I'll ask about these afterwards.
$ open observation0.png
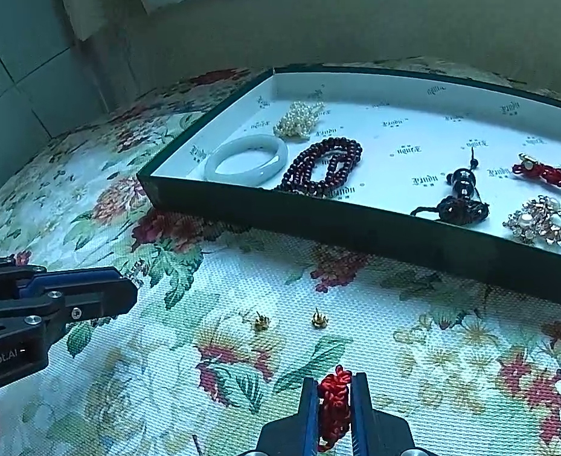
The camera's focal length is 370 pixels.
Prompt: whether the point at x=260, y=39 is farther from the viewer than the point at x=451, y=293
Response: yep

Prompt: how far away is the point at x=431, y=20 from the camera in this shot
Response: The camera is 47.7 centimetres from the point at x=431, y=20.

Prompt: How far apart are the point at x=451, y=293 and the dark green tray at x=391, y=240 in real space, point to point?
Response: 4.3 centimetres

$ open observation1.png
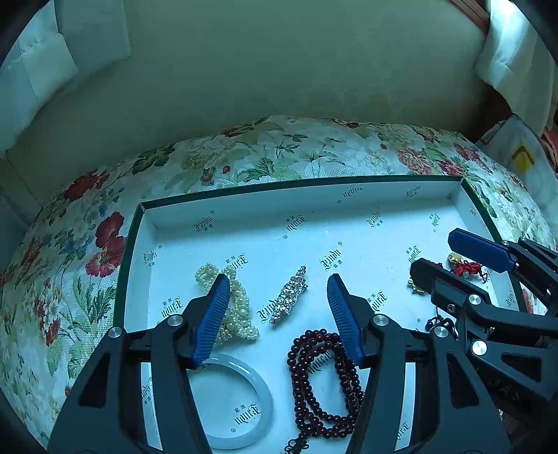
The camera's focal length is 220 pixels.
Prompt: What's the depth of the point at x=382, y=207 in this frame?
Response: Around 19.1 centimetres.

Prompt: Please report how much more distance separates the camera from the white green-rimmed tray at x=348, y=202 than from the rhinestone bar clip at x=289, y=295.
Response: It's 4.6 centimetres farther away.

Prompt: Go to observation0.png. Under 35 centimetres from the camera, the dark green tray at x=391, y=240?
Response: yep

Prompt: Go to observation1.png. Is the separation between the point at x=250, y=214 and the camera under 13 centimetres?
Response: nope

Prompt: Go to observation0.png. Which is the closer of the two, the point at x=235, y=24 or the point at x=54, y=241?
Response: That would be the point at x=54, y=241.

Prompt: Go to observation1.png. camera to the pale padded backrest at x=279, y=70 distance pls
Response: 28.9 centimetres.

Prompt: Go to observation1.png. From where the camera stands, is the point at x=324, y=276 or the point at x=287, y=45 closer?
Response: That's the point at x=324, y=276.

